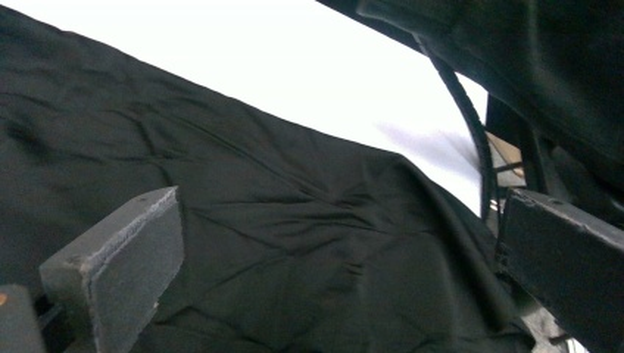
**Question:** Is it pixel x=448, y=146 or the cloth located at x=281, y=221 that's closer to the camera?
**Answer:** the cloth located at x=281, y=221

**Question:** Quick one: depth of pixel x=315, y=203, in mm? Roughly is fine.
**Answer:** 194 mm

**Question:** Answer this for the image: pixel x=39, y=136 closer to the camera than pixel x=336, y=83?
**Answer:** yes

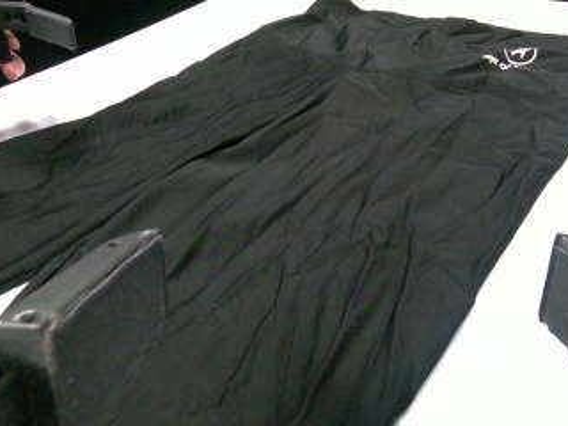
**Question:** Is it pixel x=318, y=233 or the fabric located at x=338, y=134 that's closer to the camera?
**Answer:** pixel x=318, y=233

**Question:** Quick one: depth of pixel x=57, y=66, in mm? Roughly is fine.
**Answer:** 536 mm

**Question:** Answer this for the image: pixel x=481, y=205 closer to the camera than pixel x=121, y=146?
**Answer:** yes

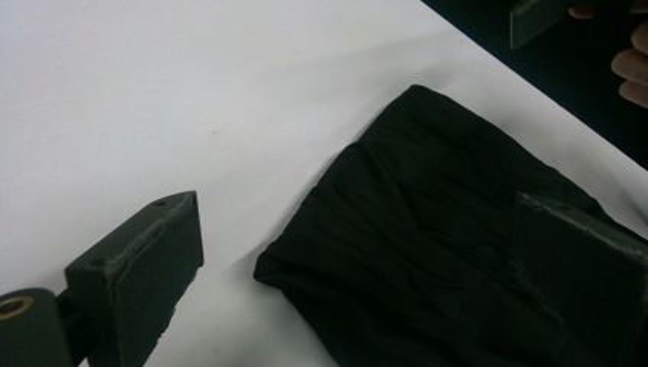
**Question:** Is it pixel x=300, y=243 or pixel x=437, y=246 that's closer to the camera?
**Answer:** pixel x=300, y=243

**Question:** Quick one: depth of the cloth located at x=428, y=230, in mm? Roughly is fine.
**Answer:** 183 mm

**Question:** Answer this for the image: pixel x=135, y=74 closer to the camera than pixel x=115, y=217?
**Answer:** no

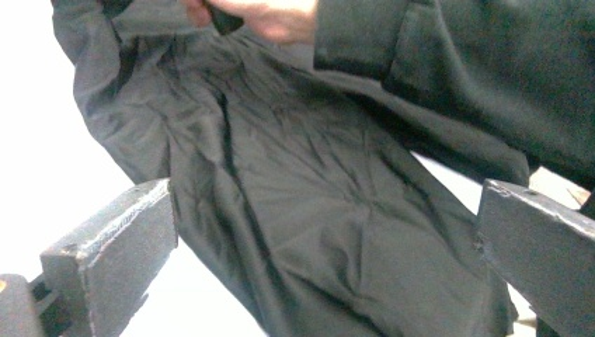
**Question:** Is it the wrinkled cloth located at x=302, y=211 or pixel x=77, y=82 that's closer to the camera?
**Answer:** the wrinkled cloth located at x=302, y=211

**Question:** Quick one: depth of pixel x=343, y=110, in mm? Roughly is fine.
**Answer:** 279 mm

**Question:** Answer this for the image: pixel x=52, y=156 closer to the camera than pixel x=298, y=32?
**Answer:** yes

